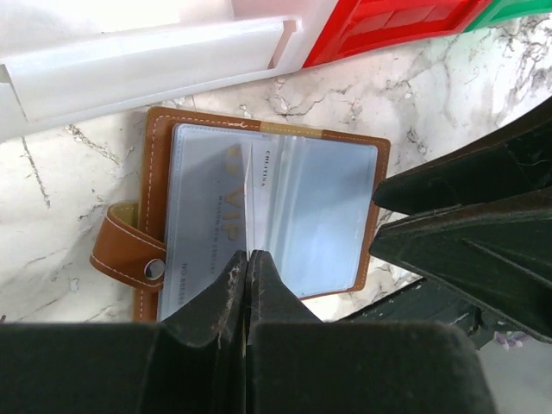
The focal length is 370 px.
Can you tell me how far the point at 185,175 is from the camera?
15.6cm

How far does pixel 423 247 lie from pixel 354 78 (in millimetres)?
115

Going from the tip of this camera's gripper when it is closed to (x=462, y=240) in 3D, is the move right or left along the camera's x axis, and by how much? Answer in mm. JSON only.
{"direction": "right", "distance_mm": 83}

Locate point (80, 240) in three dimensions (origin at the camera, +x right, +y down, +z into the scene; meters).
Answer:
(-0.082, 0.014, 0.155)

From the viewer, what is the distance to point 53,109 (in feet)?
0.357

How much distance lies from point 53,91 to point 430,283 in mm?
319

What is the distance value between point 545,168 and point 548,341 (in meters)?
0.074

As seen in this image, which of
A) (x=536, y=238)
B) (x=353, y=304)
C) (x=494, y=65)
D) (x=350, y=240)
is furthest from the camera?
(x=494, y=65)

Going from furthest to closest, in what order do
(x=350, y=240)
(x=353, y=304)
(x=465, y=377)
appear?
(x=353, y=304) → (x=350, y=240) → (x=465, y=377)

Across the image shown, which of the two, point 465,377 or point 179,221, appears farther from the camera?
point 179,221

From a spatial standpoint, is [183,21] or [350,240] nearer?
[183,21]

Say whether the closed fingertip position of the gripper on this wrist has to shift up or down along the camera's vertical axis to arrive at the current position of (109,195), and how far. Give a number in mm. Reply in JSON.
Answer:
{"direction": "up", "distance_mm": 26}

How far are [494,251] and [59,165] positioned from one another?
0.570 ft

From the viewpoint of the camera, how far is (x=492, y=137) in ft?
0.552

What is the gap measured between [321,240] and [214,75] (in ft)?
0.396

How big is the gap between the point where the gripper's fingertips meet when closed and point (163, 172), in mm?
51

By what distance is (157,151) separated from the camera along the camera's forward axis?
0.150 metres

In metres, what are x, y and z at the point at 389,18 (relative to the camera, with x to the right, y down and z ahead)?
(0.051, -0.085, 0.169)

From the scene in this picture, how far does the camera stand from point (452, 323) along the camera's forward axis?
0.369 m

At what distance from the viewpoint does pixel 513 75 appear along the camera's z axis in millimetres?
326

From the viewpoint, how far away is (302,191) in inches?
8.15

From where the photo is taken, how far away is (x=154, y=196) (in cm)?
15.4

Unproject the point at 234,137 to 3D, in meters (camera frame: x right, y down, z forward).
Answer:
(-0.019, -0.031, 0.169)

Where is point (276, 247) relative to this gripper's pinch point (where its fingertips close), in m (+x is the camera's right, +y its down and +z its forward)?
(0.009, 0.002, 0.058)

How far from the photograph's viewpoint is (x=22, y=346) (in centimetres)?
3.2

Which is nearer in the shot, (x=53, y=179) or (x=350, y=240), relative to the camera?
(x=53, y=179)

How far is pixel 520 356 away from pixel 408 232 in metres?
0.494
